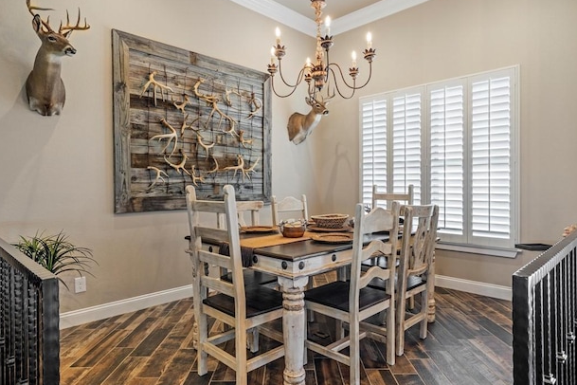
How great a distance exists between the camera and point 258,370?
7.46 feet

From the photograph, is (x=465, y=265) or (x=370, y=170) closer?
(x=465, y=265)

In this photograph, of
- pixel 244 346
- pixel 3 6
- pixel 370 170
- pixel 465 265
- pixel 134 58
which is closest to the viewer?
pixel 244 346

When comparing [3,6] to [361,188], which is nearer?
[3,6]

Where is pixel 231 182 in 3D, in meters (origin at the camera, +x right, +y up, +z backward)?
(-0.63, 0.11, -4.01)

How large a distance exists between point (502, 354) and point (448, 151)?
6.91ft

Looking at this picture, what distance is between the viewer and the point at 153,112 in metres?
3.38

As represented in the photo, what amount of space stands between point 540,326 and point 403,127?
11.2 feet

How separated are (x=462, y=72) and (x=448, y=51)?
30 centimetres

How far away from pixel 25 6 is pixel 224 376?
302cm

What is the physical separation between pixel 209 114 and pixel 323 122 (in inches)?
75.7

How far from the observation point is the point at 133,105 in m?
3.25

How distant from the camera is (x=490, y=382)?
6.91 ft

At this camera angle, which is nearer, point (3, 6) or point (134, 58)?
point (3, 6)

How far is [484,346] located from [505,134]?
2039 mm

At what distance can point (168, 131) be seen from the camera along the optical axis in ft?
11.4

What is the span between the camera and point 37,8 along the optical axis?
8.28 ft

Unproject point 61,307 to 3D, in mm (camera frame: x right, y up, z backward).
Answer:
(-1790, -905, -2863)

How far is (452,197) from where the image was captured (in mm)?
3826

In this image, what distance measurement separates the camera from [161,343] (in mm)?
2645

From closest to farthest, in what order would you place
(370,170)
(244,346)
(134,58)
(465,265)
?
(244,346) → (134,58) → (465,265) → (370,170)

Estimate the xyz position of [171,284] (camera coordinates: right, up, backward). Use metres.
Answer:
(-1.16, -0.92, -3.61)

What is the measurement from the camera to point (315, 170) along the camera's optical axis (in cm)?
515
